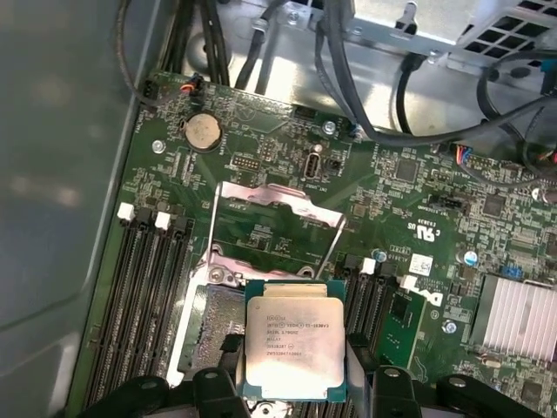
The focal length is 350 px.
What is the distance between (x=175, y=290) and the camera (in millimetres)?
201

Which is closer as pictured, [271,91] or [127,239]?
[127,239]

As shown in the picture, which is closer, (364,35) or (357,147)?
(364,35)

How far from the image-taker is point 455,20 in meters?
0.12

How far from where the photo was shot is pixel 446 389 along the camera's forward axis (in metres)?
0.10

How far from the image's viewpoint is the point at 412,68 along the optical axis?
0.21 meters

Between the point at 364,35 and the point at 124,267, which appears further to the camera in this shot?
the point at 124,267

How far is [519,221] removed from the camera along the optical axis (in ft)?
0.69

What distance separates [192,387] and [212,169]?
0.12 meters

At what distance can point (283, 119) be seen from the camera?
0.672 ft

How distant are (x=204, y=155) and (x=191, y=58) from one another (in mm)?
67

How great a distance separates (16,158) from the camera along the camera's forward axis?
11.8 cm

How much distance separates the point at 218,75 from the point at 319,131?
2.83 inches

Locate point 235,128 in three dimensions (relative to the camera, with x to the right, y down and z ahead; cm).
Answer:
(-2.4, -5.0, 20.4)

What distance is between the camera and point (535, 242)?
0.21 m

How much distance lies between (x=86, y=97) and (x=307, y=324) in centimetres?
13.9

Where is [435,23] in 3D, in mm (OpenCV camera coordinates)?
(58, -69, 125)
